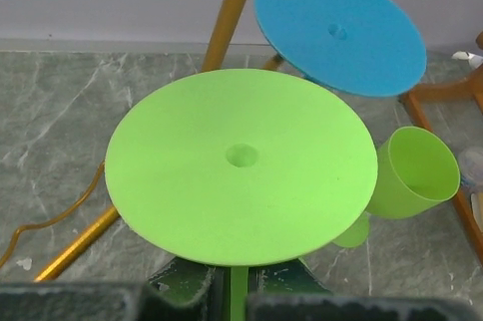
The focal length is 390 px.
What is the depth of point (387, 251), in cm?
51.6
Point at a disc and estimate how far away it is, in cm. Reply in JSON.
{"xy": [240, 167], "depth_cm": 10.1}
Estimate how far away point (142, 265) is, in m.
0.411
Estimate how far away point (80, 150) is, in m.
0.447
